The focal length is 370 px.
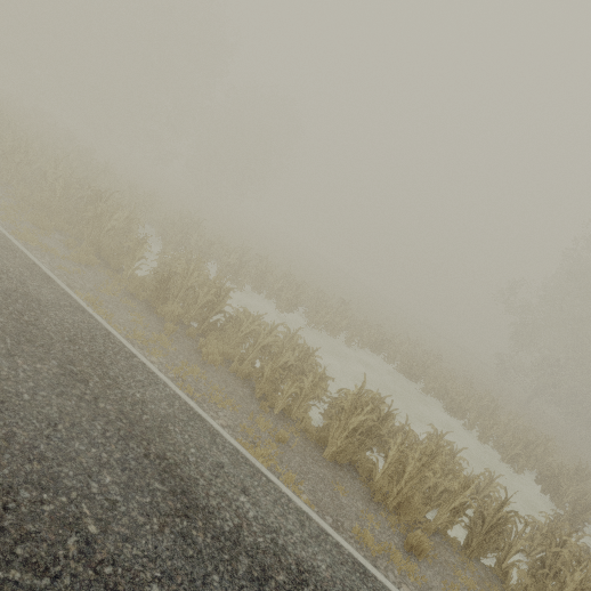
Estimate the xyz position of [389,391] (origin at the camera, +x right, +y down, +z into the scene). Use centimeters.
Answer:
(509, 523, 1906)

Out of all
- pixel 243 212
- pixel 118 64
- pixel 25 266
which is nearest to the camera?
pixel 25 266

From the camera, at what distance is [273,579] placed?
4775mm

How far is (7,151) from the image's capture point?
1514 centimetres

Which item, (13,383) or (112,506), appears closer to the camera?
(112,506)

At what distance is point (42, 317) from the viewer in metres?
7.74

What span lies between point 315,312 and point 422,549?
13874 mm

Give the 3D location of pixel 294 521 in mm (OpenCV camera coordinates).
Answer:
(-3, 3906, 6002)

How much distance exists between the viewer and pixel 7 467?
14.6 ft

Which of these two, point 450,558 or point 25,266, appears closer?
point 450,558

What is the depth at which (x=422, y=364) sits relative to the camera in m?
20.9

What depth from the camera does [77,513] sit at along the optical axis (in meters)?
4.33

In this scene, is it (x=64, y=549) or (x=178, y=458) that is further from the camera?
(x=178, y=458)

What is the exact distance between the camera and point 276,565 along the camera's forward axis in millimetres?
5006

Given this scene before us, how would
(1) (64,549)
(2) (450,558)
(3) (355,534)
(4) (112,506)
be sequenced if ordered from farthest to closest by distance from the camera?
(2) (450,558)
(3) (355,534)
(4) (112,506)
(1) (64,549)

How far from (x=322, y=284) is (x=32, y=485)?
102ft

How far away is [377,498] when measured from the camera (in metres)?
7.99

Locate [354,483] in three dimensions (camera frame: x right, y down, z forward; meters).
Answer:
(1.40, 4.47, 8.28)
